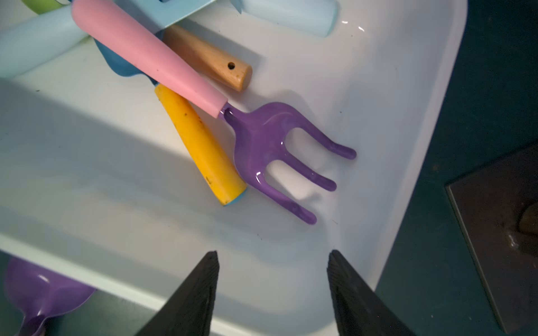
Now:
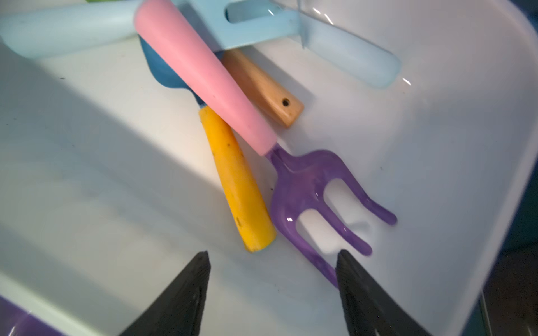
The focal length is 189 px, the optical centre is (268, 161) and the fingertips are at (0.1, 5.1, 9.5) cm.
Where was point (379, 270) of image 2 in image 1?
[344, 200]
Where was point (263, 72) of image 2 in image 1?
[206, 43]
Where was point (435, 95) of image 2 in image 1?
[376, 29]
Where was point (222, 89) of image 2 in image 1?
[163, 62]
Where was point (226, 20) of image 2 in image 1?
[159, 1]
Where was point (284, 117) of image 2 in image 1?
[232, 79]
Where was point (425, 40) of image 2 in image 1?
out of view
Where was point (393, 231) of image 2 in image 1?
[354, 164]
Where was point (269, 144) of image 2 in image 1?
[219, 106]
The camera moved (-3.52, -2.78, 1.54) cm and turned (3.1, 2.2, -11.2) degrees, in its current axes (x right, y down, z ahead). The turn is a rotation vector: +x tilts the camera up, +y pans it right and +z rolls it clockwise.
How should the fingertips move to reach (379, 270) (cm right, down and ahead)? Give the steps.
In image 1: (344, 200)
Lens distortion: small
Corrected for the turn = (344, 200) rotated by (-3.1, -2.2, 11.2) degrees = (327, 224)
Parallax in x = 327 - 379 = -52 px
Pixels from centre = 327 - 268 = 59 px
Depth = (focal length * move right - pixels from centre * move ahead) / parallax = (189 * (-3.52) - 59 * 1.54) / (-52) = (-665.28 - 90.86) / (-52) = -756.14 / (-52) = 14.5 cm
Right of the camera: about 8.6 cm
Down from the camera: about 7.9 cm
From the fingertips = (right, down, depth) - fingertips = (8.6, 7.9, 14.5) - (0.1, 5.1, 9.5) = (8.5, 2.8, 5.0) cm
Between the fingers? no
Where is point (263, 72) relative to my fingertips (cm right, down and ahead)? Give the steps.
In image 1: (206, 43)
Lens distortion: small
Corrected for the turn = (206, 43) rotated by (-3.1, -2.2, 11.2) degrees = (223, 45)
Parallax in x = 223 - 263 = -40 px
Pixels from centre = 223 - 268 = -45 px
Depth = (focal length * move right - pixels from centre * move ahead) / parallax = (189 * (-3.52) - (-45) * 1.54) / (-40) = (-665.28 - (-69.3)) / (-40) = -595.98 / (-40) = 14.9 cm
Right of the camera: about -0.3 cm
Down from the camera: about -6.5 cm
From the fingertips = (right, down, depth) - fingertips = (-0.3, -6.5, 14.9) - (0.1, 5.1, 9.5) = (-0.4, -11.6, 5.4) cm
Between the fingers? no
